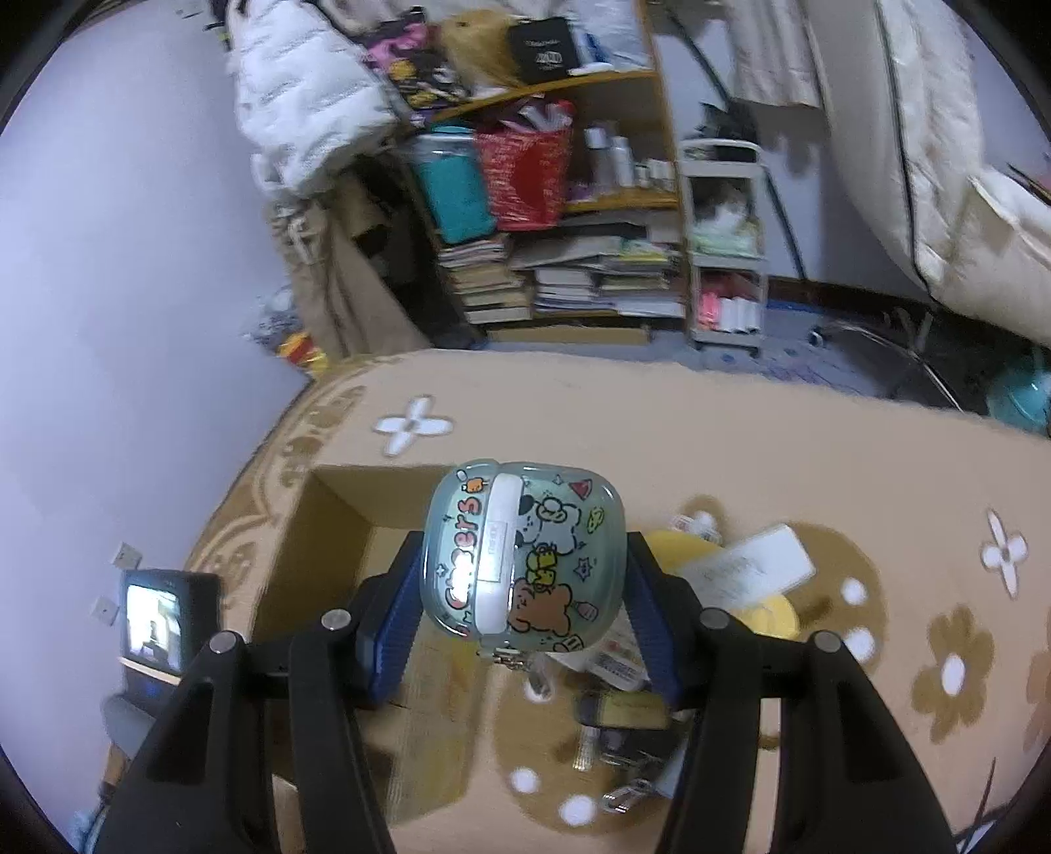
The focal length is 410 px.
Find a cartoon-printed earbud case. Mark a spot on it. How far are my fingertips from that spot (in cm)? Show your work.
Where the fingertips would meet: pixel (526, 548), depth ≈ 12.9 cm
Cartoon-printed earbud case: pixel (523, 544), depth ≈ 10.0 cm
Forward = object depth − fingertip depth = 10.0 − 12.9 = -2.9 cm
Right of the fingertips ≈ -0.1 cm
Down from the fingertips ≈ -0.9 cm
Straight-line distance = √(forward² + right² + down²) = √((-2.9)² + (-0.1)² + (-0.9)²) = 3.0 cm
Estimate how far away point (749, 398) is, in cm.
38.0
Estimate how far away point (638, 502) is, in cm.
34.1
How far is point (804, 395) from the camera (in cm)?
36.2
